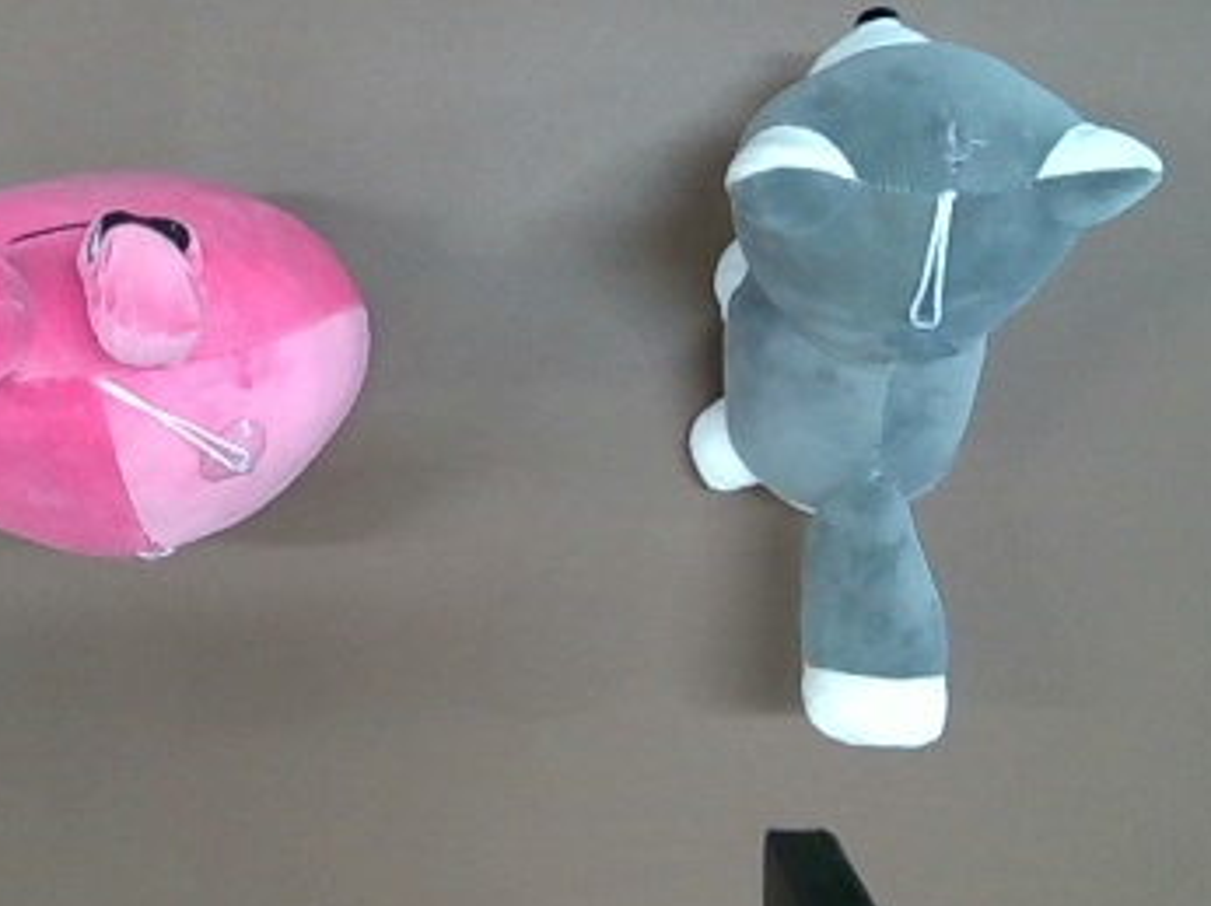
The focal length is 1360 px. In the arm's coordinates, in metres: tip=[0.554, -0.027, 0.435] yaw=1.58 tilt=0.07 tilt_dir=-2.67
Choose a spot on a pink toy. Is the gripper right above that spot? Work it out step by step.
Pink toy: pixel (110, 358)
Where the gripper would land: (456, 449)
Offset right in the image ≈ -0.108 m
Offset up in the image ≈ 0.049 m
Image right, in the arm's axes = (cos(yaw), sin(yaw)) = (cos(1.58), sin(1.58)) = (-0.009, 1.000)
Image up, in the arm's axes = (-sin(yaw), cos(yaw)) = (-1.000, -0.009)
Move = offset right * image right + offset up * image up = -0.108 * (-0.009, 1.000) + 0.049 * (-1.000, -0.009) = (-0.048, -0.108) m
Goal = tip + move = (0.554, -0.027) + (-0.048, -0.108) = (0.506, -0.135) m
Distance to move = sqrt((-0.048)^2 + (-0.108)^2) = 0.118 m
Lined up (within 0.02 m)? 0.118 >= 0.02, so no
